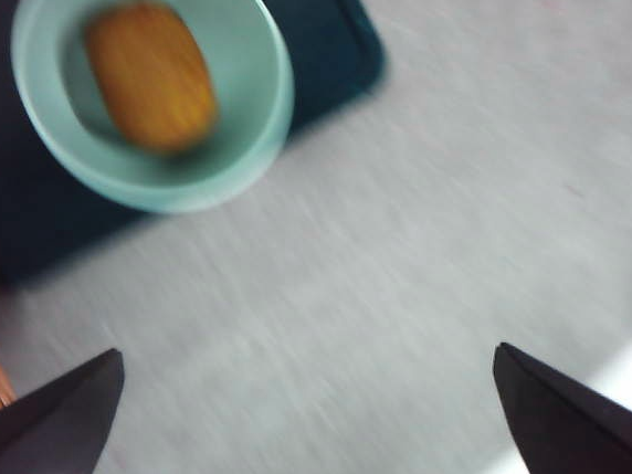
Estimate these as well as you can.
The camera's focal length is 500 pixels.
Depth to the spot at pixel [589, 170], please.
1: 556 millimeters
2: 375 millimeters
2
What's the camera depth reading for the bowl at [261, 139]?
1: 138 millimeters
2: 493 millimeters
3: 261 millimeters
4: 73 millimeters
3
What's the straight distance from the bowl at [261, 139] over to the golden oval fruit at [150, 75]?
1: 39 millimeters
2: 62 millimeters
2
i need the depth for the golden oval fruit at [150, 75]
1: 432 millimeters
2: 250 millimeters
2
Is it the case that the spot at pixel [506, 249] lies farther from the camera than the spot at pixel [265, 119]?
1: No
2: Yes
2
Depth estimate for the spot at pixel [504, 175], please.
1: 180 millimeters
2: 356 millimeters
2
depth from camera for the spot at pixel [206, 7]
1: 268 millimeters
2: 516 millimeters
3: 993 millimeters
4: 139 millimeters
1
Report the depth value at the spot at pixel [232, 290].
1: 180 millimeters
2: 107 millimeters
3: 303 millimeters
4: 63 millimeters
3
